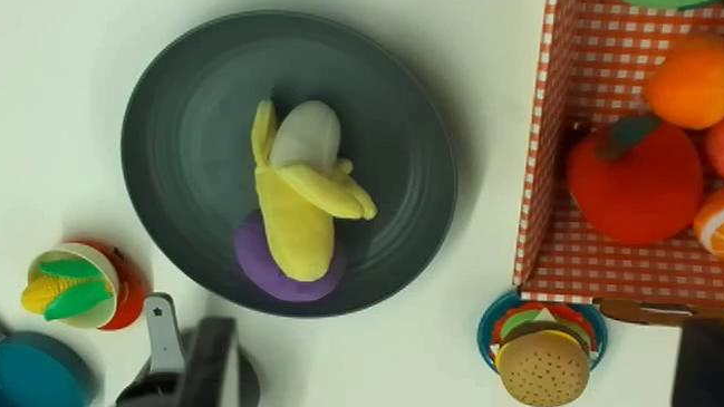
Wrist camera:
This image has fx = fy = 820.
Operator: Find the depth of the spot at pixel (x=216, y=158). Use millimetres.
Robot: 639 mm
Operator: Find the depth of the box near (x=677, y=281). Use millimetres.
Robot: 527 mm
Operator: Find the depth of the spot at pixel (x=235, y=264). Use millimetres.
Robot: 669 mm
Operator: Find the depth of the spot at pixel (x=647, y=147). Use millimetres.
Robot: 524 mm
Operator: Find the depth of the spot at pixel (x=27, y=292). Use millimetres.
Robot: 675 mm
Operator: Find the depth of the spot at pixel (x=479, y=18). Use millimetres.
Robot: 567 mm
